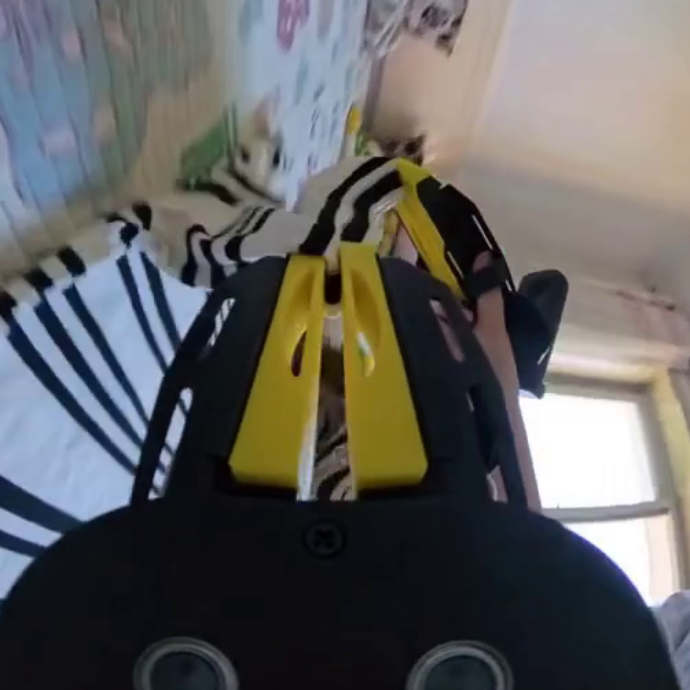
Along the camera's viewing axis, the spot at column 457, row 11 is 109.0 centimeters out.
The distance between the lens and the spot at column 577, row 329 is 192.0 centimeters.
The spot at column 85, row 191 and the spot at column 336, row 531 differ in depth, and the closer of them is the spot at column 336, row 531.
The camera is separated from the spot at column 572, row 414 by 201.7 centimeters.
